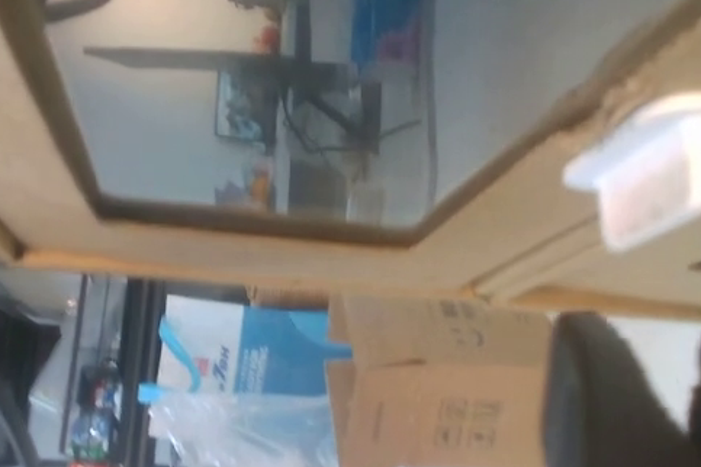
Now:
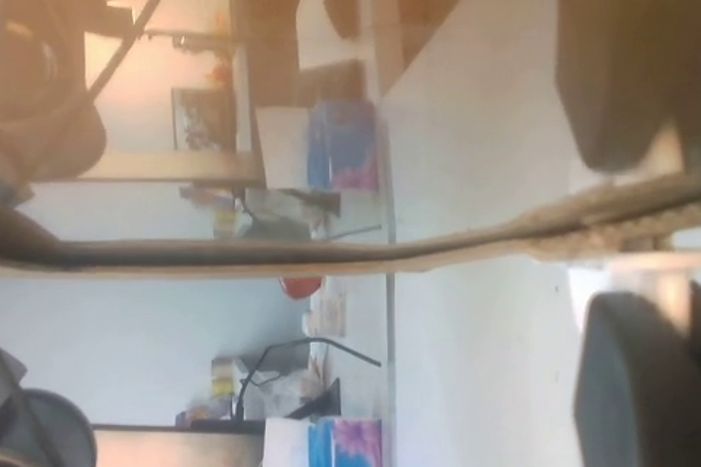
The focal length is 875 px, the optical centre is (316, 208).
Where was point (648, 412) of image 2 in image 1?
on the gripper
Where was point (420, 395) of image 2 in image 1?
out of view
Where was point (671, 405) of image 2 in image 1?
on the gripper
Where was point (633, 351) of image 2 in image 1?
on the gripper
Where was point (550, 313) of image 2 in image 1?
out of view
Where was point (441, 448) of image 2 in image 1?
out of view
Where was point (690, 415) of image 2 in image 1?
on the gripper
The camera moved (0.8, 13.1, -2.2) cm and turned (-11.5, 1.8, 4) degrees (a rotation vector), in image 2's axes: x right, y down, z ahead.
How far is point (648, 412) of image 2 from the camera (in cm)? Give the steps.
Same point in image 1: it moves with the camera, so can't triangulate
Depth ≈ 9.0 cm
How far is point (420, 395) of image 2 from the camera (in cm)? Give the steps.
Same point in image 1: out of view, so can't triangulate
Depth ≈ 81.9 cm
